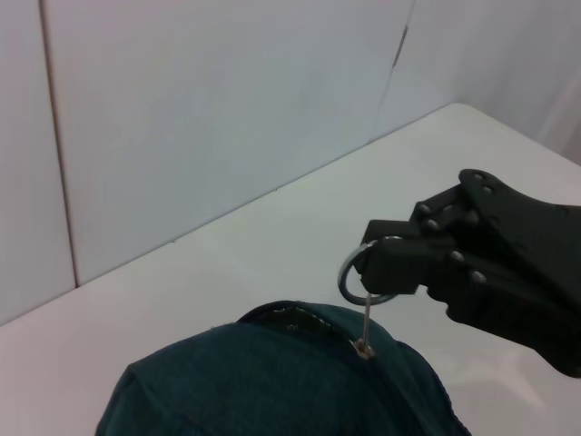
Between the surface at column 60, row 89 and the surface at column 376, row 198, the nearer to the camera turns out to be the surface at column 60, row 89.
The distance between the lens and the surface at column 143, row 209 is 43.6 cm.
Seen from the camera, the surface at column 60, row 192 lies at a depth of 36.9 cm.
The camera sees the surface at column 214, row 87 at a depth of 41.1 cm.
